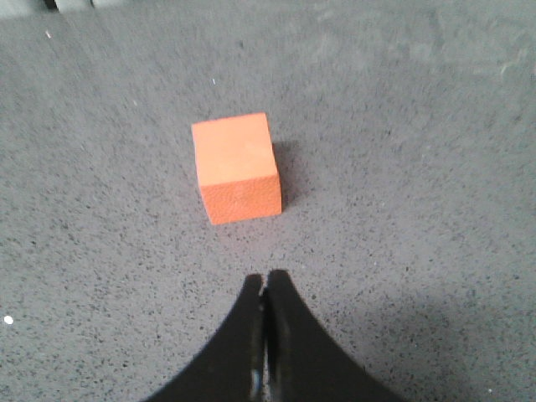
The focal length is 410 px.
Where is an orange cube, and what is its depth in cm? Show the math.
Location: (235, 161)
Endpoints: (228, 118), (245, 219)
Apparent size = sqrt((245 - 228)^2 + (219 - 118)^2) = 102 px
Real size ≈ 8.2 cm
Distance from the camera = focal length * real size / apparent size = 410 * 8.2 / 102 = 33.0 cm
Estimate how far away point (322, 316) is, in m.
0.30
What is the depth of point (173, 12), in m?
0.51
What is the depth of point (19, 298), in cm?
31.5
